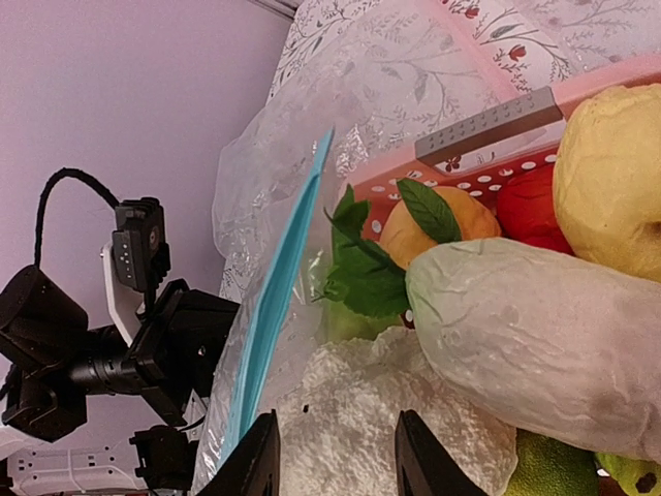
**Question:** Which of pixel (120, 310) and pixel (570, 307) is at the front, depth-wise? Tell me briefly.
**Answer:** Pretty sure it's pixel (570, 307).

**Question:** Where along the depth axis is pixel (251, 32), counting from the camera (cm)? Tell me briefly.
**Answer:** 58.0 cm from the camera.

**Question:** Estimate the distance between the camera and pixel (122, 302). (in cm) Tell me briefly.
**Answer:** 19.6 cm.

**Question:** Quick one: depth of pixel (413, 401) (cm)? Tell me briefly.
**Answer:** It's 11.9 cm away.

**Question:** For my depth test, please say which of pixel (140, 476) and pixel (392, 462) is the farther object. Tell me briefly.
**Answer:** pixel (140, 476)

**Question:** What's the spatial distance between pixel (140, 476) and pixel (251, 32) (cm)? Tell me briefly.
**Answer:** Roughly 74.6 cm.

